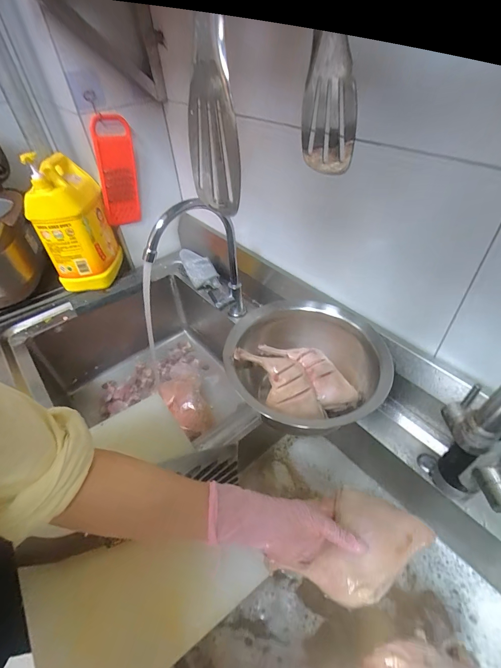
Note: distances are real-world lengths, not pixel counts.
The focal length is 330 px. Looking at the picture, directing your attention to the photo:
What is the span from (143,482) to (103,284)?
0.64 metres

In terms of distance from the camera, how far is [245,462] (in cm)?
68.0

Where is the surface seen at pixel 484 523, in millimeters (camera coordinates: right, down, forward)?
(334, 271, 468)

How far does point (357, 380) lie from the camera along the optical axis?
0.62 m

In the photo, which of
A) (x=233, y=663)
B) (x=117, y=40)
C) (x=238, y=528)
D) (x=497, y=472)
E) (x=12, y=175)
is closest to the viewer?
(x=238, y=528)

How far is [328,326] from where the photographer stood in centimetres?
61.7

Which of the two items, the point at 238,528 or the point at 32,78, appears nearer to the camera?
the point at 238,528

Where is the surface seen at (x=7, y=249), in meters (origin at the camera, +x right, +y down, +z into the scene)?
(-0.580, -0.202, 0.781)

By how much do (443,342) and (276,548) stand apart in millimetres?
396

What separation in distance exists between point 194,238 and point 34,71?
0.57 metres

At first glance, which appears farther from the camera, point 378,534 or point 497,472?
point 497,472

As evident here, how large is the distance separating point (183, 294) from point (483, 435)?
88.4cm

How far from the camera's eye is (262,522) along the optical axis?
14.17 inches

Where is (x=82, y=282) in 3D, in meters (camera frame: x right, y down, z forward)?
(-0.442, -0.135, 0.860)

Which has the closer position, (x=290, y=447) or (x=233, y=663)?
(x=233, y=663)

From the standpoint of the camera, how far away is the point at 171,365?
0.97 metres

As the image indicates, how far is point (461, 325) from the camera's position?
504 millimetres

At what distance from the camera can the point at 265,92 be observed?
494mm

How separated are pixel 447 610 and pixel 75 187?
1093 mm

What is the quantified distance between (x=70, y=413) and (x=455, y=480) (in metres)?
0.51

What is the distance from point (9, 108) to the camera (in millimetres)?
794

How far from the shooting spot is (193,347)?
1.03 meters

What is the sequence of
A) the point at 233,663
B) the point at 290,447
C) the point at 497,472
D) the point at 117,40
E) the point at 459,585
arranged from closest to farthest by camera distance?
the point at 497,472
the point at 233,663
the point at 459,585
the point at 290,447
the point at 117,40
